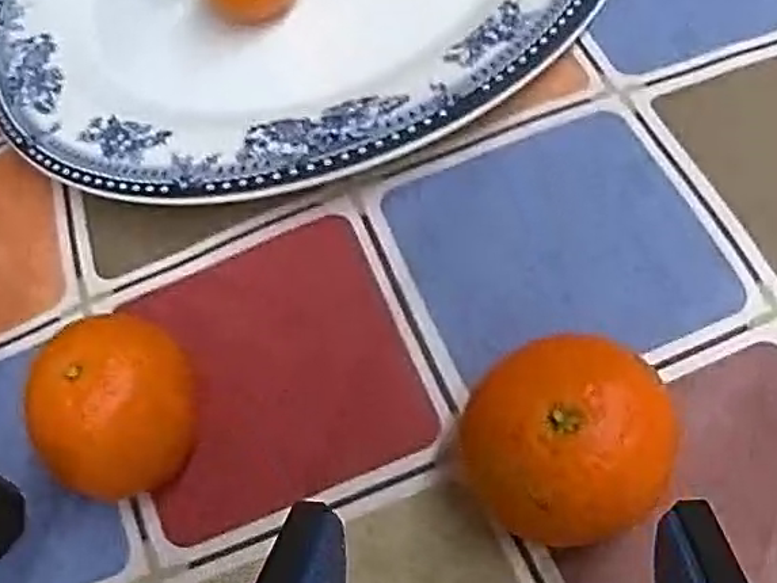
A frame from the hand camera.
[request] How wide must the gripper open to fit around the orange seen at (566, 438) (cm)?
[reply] 3.9
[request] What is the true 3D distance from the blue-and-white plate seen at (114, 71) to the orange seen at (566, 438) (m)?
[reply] 0.185
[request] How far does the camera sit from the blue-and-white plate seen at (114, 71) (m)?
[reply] 0.233
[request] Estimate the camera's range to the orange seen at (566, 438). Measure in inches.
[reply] 5.6
